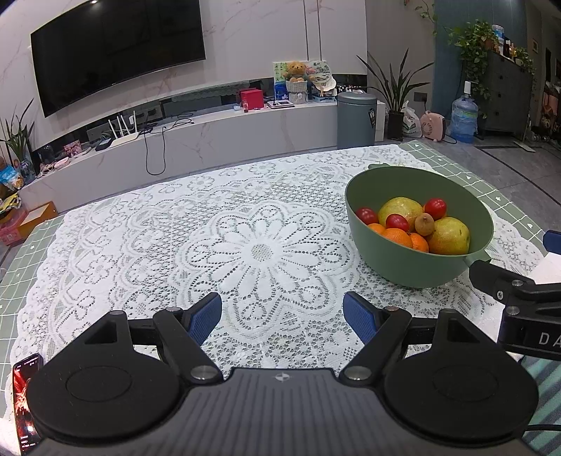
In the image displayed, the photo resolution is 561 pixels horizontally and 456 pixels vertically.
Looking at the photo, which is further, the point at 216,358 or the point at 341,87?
the point at 341,87

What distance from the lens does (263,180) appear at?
51.4 cm

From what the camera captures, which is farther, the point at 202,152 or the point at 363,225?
the point at 202,152

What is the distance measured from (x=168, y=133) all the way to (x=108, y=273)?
128.6 cm

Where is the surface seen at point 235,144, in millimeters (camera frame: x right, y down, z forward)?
(-287, -554, 1529)

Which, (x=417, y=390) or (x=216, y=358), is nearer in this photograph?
(x=417, y=390)

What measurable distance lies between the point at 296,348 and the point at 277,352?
0.73 inches

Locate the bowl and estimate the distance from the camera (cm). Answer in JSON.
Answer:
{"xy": [414, 267], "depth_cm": 23.4}

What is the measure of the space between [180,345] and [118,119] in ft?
6.038

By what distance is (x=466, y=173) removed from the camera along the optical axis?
51.1 cm

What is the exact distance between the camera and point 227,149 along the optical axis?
1535 mm

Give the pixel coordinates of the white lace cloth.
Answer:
[259, 249]

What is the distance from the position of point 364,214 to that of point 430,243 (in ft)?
0.314

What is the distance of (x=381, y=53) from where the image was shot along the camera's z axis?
1567 mm

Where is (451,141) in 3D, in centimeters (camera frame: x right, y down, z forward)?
(149.5, -81.6, 184.2)

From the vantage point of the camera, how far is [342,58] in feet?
5.156

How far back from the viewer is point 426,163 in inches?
21.49

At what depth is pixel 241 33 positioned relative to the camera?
130.9 centimetres

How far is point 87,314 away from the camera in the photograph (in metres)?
0.275

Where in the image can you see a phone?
(21, 397)
